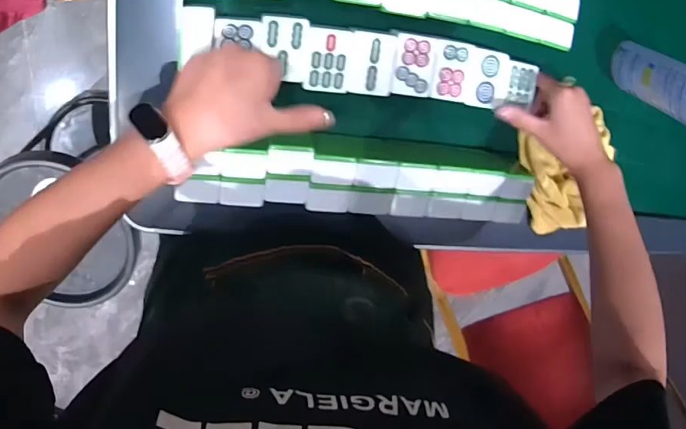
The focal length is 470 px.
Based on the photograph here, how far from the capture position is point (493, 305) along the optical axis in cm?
189.3

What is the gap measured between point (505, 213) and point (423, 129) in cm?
13.2

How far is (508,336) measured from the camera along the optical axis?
0.968 meters

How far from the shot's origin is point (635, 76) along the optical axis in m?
0.475

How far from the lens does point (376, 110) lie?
475 millimetres

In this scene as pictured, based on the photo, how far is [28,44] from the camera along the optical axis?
985 mm

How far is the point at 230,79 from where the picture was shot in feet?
1.064

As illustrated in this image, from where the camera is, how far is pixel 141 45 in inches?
15.24

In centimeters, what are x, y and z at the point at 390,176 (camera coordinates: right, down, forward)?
(4.7, -3.7, 45.9)

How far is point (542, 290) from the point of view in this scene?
70.76 inches

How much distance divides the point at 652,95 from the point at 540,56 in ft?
0.538

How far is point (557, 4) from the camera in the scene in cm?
40.0

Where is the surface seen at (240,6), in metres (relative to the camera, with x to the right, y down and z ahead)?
(-0.086, -0.189, 0.391)

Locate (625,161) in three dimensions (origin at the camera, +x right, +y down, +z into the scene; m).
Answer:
(0.407, -0.068, 0.577)
